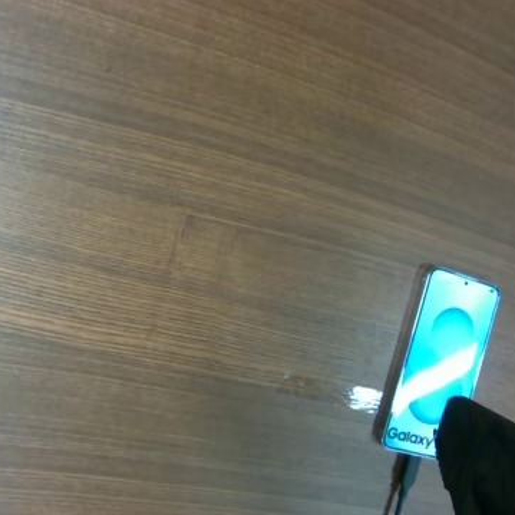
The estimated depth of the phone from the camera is 367 millimeters.
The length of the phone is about 146 millimeters.
